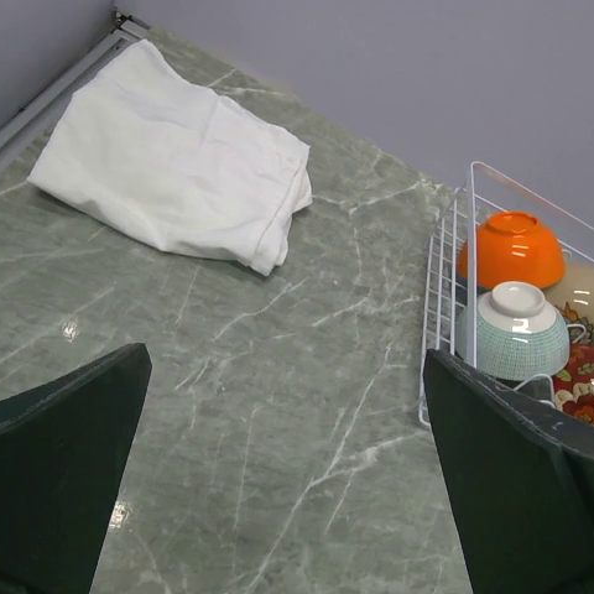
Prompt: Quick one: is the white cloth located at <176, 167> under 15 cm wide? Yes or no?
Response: No.

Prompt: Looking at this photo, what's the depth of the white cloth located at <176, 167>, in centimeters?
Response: 46.0 cm.

